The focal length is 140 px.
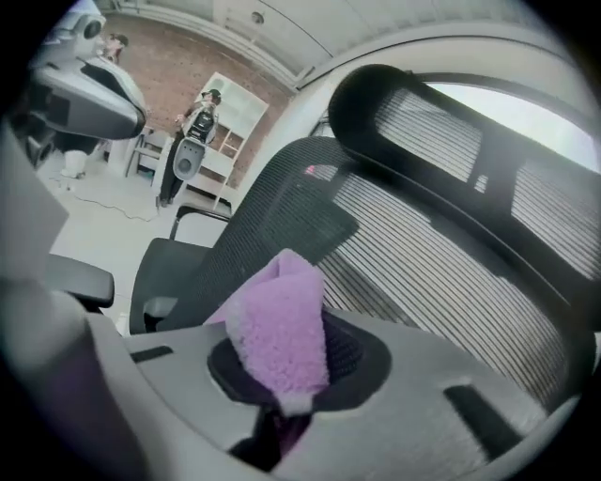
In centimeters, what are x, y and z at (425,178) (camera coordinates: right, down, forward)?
(11.5, -5.4, 10.2)

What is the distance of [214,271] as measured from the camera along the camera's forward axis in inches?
6.40

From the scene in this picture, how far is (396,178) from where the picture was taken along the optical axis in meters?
0.12

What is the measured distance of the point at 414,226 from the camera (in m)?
0.11

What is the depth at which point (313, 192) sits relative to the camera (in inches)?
6.12

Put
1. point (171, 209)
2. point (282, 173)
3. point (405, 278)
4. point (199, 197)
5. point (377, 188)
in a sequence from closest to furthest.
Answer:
point (405, 278)
point (377, 188)
point (282, 173)
point (171, 209)
point (199, 197)

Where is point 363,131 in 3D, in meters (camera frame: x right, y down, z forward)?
(0.067, -0.113, 0.126)

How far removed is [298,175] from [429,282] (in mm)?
177

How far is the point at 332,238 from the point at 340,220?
2.0 cm

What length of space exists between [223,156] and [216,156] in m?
0.20

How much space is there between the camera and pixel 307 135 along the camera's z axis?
1.65m

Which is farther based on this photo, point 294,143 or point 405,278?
point 294,143

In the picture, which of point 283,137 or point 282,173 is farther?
point 283,137

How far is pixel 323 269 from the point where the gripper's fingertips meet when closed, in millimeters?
39

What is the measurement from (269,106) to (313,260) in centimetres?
319.4

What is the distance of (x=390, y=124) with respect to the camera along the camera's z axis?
0.379 ft

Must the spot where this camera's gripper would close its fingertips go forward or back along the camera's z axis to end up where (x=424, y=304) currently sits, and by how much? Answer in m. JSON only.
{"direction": "back", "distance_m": 0.024}

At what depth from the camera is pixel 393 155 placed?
0.12 meters

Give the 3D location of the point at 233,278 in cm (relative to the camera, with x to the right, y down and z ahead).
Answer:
(-7.8, 4.8, 14.9)

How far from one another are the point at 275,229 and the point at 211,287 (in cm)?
11.1

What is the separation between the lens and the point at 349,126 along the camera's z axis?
0.13 meters

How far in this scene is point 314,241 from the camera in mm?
136

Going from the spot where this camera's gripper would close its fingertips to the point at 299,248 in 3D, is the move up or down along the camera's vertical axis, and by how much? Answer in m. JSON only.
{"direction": "up", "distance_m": 0.041}

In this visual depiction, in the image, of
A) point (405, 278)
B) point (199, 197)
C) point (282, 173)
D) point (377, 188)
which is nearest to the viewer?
point (405, 278)

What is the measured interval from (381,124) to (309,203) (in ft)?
0.40

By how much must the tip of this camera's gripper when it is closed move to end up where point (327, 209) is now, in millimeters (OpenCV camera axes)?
(33, -81, 37)
